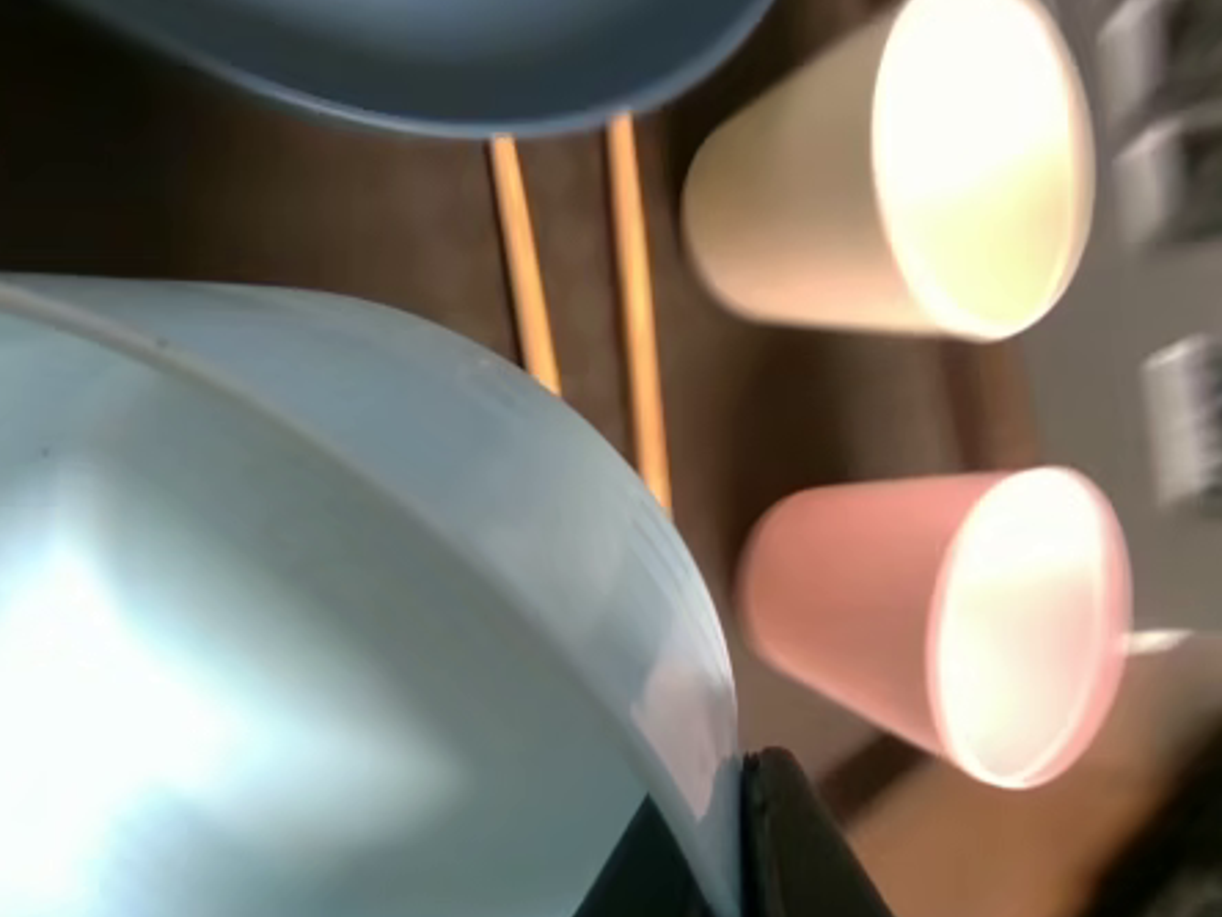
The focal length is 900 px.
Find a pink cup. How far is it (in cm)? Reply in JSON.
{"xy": [931, 585], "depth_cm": 19.7}
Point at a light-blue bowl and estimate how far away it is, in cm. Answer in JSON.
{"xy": [414, 56], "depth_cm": 18.9}
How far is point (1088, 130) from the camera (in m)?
0.289
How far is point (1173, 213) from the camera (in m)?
0.282
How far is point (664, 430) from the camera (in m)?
0.247
